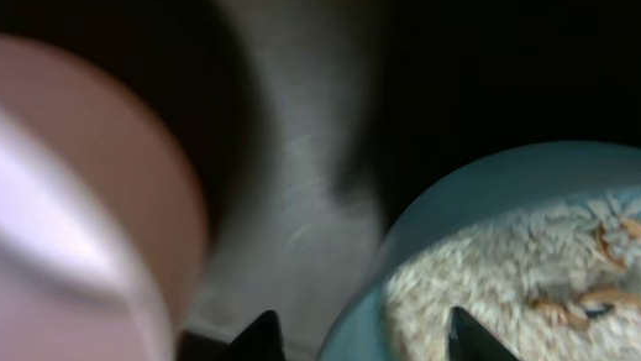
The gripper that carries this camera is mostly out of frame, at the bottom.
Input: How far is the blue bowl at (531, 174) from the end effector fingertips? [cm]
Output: 5.5 centimetres, roughly.
